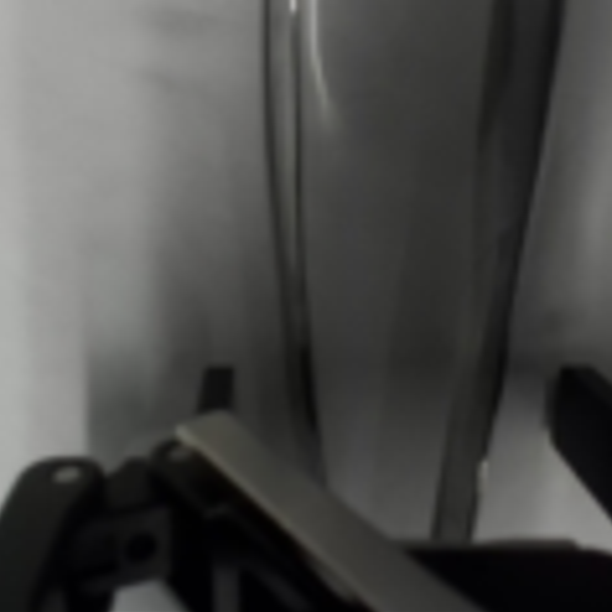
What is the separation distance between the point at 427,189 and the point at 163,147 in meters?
0.065

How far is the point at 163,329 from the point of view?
15.9cm

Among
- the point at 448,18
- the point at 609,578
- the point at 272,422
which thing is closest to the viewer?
the point at 609,578

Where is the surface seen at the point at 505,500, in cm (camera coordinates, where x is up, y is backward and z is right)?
(-5.2, -17.2, 5.3)

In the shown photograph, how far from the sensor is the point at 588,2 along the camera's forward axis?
0.471 ft

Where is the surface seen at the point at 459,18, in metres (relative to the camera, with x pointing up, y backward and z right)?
(0.066, -0.144, 0.035)

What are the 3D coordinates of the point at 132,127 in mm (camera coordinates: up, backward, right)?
(43, -148, -42)

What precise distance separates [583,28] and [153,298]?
0.391ft

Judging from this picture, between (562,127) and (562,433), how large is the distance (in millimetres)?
72

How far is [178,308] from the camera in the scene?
15.8 centimetres

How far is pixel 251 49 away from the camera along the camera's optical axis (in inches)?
5.69

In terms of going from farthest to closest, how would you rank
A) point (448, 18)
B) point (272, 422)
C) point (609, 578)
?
point (272, 422) → point (448, 18) → point (609, 578)

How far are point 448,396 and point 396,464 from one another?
0.023 meters

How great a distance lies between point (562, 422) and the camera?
5.90 inches

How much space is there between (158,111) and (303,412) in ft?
0.275

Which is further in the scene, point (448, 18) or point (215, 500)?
point (448, 18)

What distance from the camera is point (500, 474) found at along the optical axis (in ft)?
0.557

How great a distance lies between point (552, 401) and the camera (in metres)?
0.162

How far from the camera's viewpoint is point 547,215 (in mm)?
154

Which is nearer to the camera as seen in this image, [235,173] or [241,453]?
[241,453]

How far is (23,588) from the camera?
7.7cm
